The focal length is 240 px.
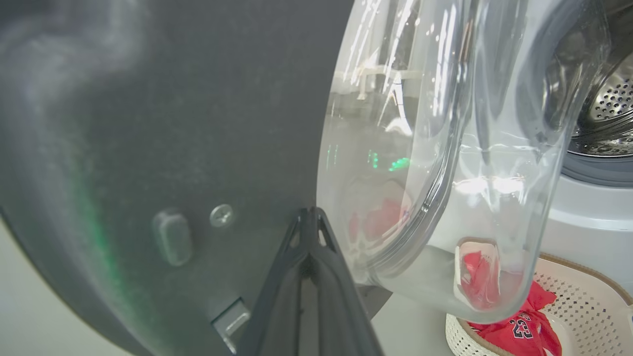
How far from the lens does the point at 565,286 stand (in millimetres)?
438

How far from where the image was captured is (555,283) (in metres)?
0.447

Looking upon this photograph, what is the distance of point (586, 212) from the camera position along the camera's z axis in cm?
39.0

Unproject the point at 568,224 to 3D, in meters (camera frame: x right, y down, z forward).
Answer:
(0.439, 0.091, 0.399)

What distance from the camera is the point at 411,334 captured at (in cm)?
48.0

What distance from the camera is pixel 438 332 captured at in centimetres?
47.5

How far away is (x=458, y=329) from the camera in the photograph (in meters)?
0.381

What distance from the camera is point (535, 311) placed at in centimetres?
41.4

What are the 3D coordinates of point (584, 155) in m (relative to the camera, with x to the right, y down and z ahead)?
(0.422, -0.026, 0.358)

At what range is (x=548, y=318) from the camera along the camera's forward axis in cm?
46.8

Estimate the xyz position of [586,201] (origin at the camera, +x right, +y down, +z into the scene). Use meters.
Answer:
(0.455, 0.051, 0.383)

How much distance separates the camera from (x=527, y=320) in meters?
0.385
